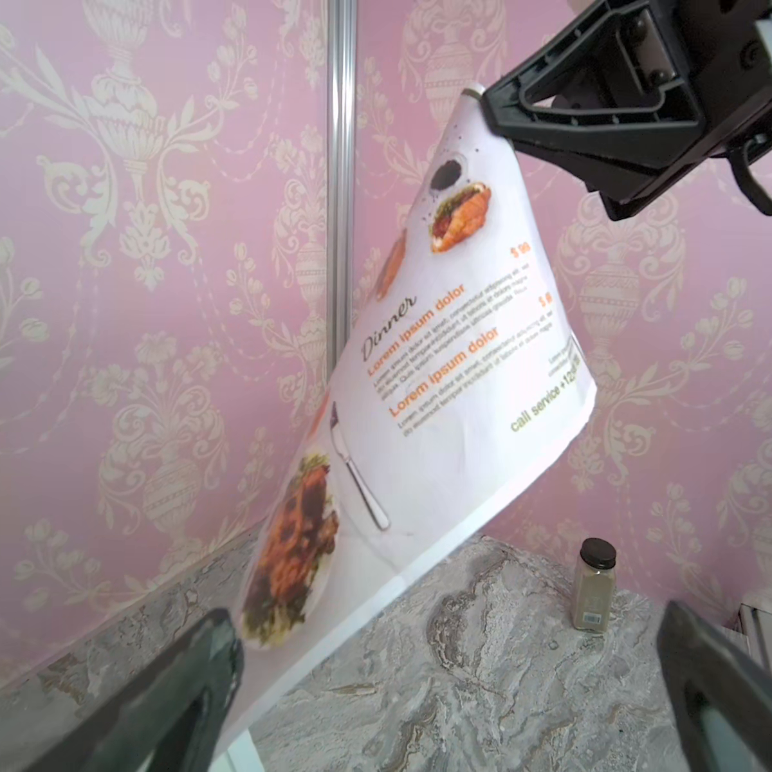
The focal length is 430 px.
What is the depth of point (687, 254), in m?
0.569
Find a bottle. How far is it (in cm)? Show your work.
Position in the image: (597, 556)
Edges: (588, 630), (601, 539)
Size in pixels = sqrt((601 - 588)^2 + (630 - 539)^2) = 92 px
Real size ≈ 11.4 cm
Depth = focal length * real size / size in pixels = 430 * 11.4 / 92 = 53.3 cm
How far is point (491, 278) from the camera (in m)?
0.136
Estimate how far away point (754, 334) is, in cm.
55.4
